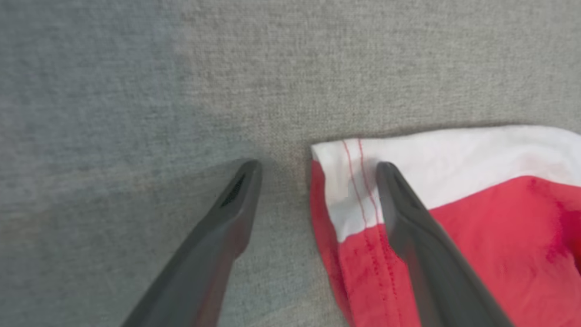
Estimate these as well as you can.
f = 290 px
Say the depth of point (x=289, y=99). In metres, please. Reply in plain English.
The distance between the lens and point (x=289, y=99) is 0.094 m.
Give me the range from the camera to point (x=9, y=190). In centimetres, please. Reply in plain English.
Point (x=9, y=190) lies at roughly 7.7 cm from the camera.
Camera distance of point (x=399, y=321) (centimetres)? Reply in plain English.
Seen from the camera, point (x=399, y=321) lies at a depth of 11.9 cm.
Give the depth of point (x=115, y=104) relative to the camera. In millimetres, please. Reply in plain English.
From the lens, point (x=115, y=104) is about 79 mm away.
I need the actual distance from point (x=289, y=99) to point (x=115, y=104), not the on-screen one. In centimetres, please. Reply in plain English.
From point (x=289, y=99) to point (x=115, y=104) it is 4.9 cm.
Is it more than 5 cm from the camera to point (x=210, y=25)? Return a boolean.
true
